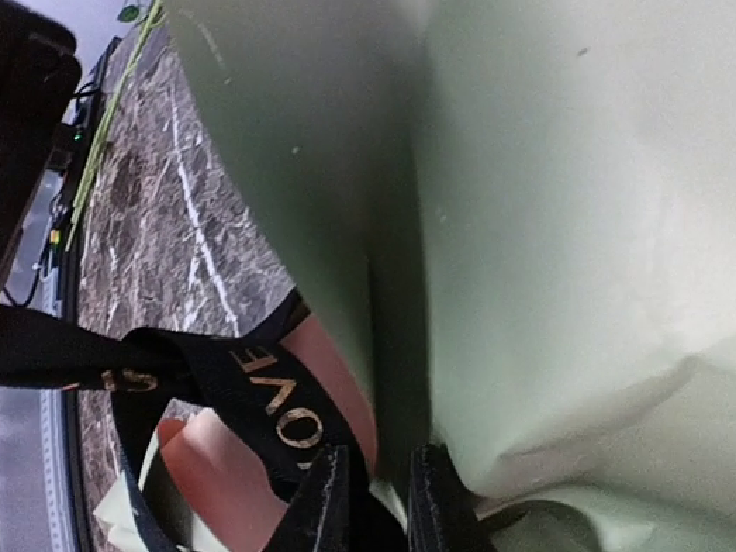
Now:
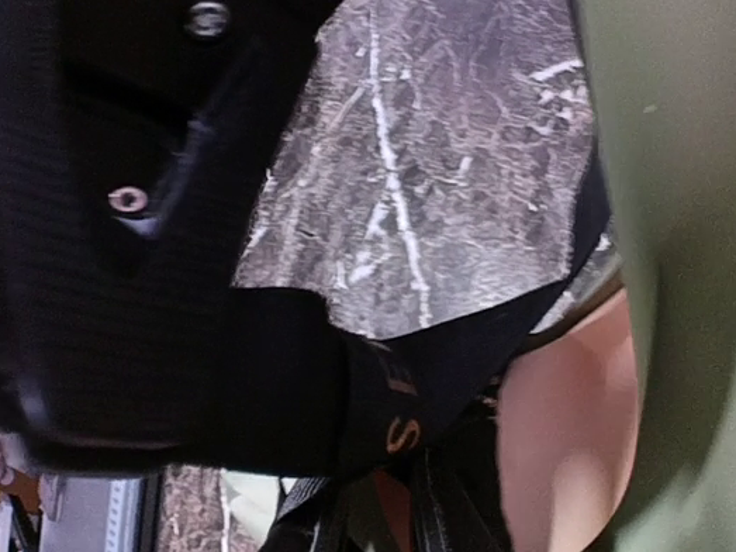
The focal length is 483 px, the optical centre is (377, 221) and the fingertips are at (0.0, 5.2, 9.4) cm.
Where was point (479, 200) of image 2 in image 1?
[260, 235]
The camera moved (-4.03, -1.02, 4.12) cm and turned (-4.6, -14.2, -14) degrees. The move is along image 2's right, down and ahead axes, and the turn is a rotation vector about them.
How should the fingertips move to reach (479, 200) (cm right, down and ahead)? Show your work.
Same point in image 1: (260, 235)
Lens distortion: small
With the camera's turn undone = (260, 235) rotated by (4.6, 14.2, 14) degrees = (385, 183)
Shift in x = 385 - 479 = -94 px
Pixels from centre = 385 - 377 = 8 px
Depth = (focal length × move right - pixels from centre × move ahead) / shift = (483 × (-4.03) - 8 × 4.12) / (-94) = (-1946.49 - 32.96) / (-94) = -1979.45 / (-94) = 21.1 cm
Right of the camera = (x - centre x) × depth / focal length = (479 - 377) × 21.1 / 483 = 4.5 cm
Down from the camera = (y - centre y) × depth / focal length = (200 - 221) × 21.1 / 483 = -0.9 cm
From the fingertips = (right, down, depth) - fingertips = (4.5, -0.9, 21.1) - (0.0, 5.2, 9.4) = (4.5, -6.1, 11.7) cm
Between the fingers? no
